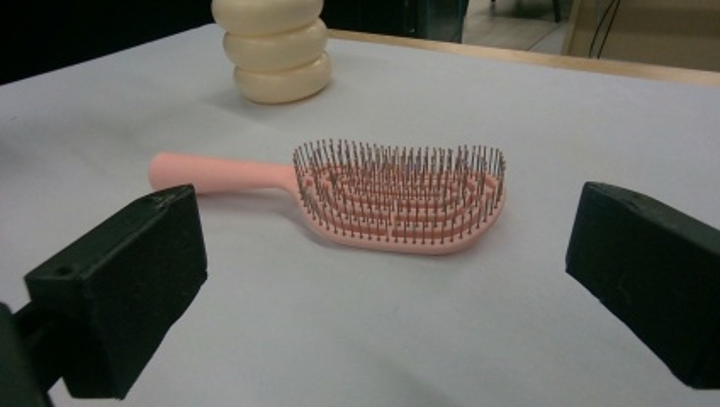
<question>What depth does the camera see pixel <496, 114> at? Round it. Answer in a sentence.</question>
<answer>Its depth is about 31 cm.</answer>
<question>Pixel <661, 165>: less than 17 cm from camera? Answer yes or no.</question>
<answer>No</answer>
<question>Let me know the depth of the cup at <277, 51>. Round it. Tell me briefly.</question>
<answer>Roughly 33 cm from the viewpoint.</answer>
